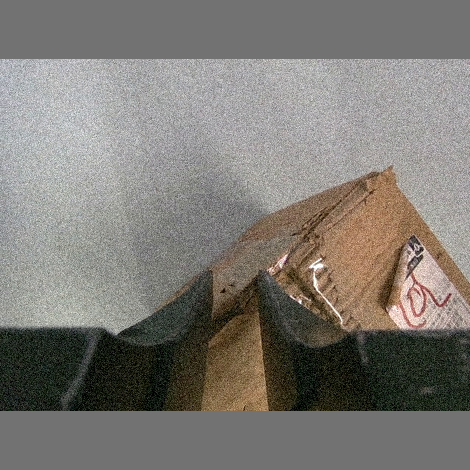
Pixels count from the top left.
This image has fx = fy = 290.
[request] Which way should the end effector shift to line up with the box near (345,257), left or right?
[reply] Right.
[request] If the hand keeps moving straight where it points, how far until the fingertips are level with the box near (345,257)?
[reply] 1.4 centimetres.
